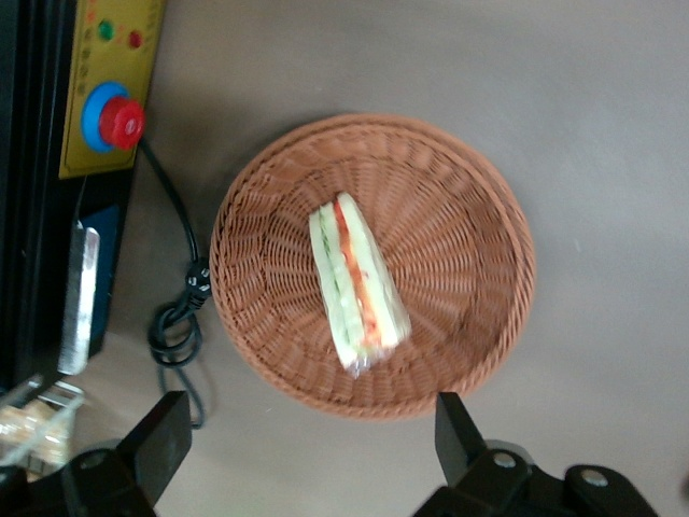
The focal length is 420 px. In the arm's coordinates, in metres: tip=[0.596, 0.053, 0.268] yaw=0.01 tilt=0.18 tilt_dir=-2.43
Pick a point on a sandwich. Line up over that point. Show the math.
Sandwich: at (357, 282)
Spot straight below the gripper: (362, 265)
Error right in the image ~ -0.003 m
Error up in the image ~ -0.012 m
Image right, in the arm's axes = (cos(yaw), sin(yaw)) = (cos(0.01), sin(0.01)) = (1.000, 0.010)
Image up, in the arm's axes = (-sin(yaw), cos(yaw)) = (-0.010, 1.000)
Move = error right * image right + error up * image up = -0.003 * (1.000, 0.010) + (-0.012) * (-0.010, 1.000) = (-0.003, -0.012) m
Target = tip + move = (0.596, 0.053) + (-0.003, -0.012) = (0.593, 0.041) m
Distance to move = sqrt((-0.003)**2 + (-0.012)**2) = 0.012 m
Lined up before the move (within 0.02 m)? 0.012 < 0.02, so yes
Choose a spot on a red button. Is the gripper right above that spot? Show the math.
Red button: at (120, 123)
Spot straight below the gripper: (362, 265)
Error right in the image ~ -0.193 m
Error up in the image ~ 0.114 m
Image right, in the arm's axes = (cos(yaw), sin(yaw)) = (cos(0.01), sin(0.01)) = (1.000, 0.010)
Image up, in the arm's axes = (-sin(yaw), cos(yaw)) = (-0.010, 1.000)
Move = error right * image right + error up * image up = -0.193 * (1.000, 0.010) + 0.114 * (-0.010, 1.000) = (-0.194, 0.112) m
Target = tip + move = (0.596, 0.053) + (-0.194, 0.112) = (0.402, 0.165) m
Distance to move = sqrt((-0.194)**2 + 0.112**2) = 0.224 m
Lined up (within 0.02 m)? 0.224 >= 0.02, so no
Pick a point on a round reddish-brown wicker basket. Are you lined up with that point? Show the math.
Round reddish-brown wicker basket: at (249, 215)
Spot straight below the gripper: (362, 265)
Error right in the image ~ -0.111 m
Error up in the image ~ 0.031 m
Image right, in the arm's axes = (cos(yaw), sin(yaw)) = (cos(0.01), sin(0.01)) = (1.000, 0.010)
Image up, in the arm's axes = (-sin(yaw), cos(yaw)) = (-0.010, 1.000)
Move = error right * image right + error up * image up = -0.111 * (1.000, 0.010) + 0.031 * (-0.010, 1.000) = (-0.111, 0.030) m
Target = tip + move = (0.596, 0.053) + (-0.111, 0.030) = (0.485, 0.083) m
Distance to move = sqrt((-0.111)**2 + 0.030**2) = 0.115 m
Lined up (within 0.02 m)? 0.115 >= 0.02, so no
